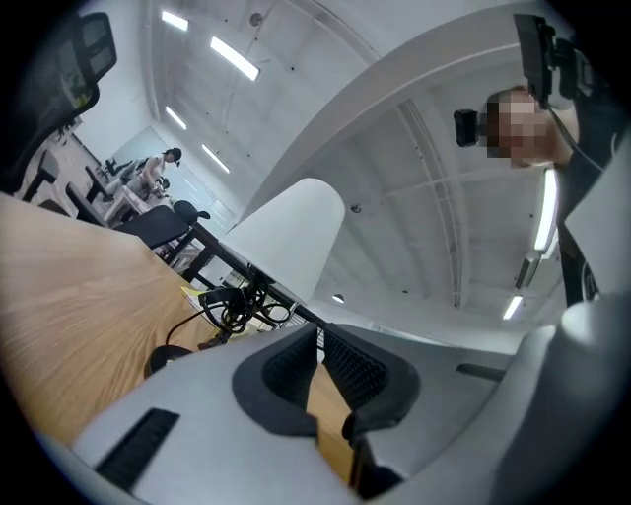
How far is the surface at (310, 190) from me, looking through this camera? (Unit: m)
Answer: 0.219 m
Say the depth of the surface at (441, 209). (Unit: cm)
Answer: 207.6 cm
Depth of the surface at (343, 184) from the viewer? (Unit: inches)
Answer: 120.2 in
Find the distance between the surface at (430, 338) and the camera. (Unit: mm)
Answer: 4058 mm
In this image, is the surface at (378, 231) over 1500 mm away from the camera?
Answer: yes
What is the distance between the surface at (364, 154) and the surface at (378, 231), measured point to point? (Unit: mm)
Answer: 1888 mm
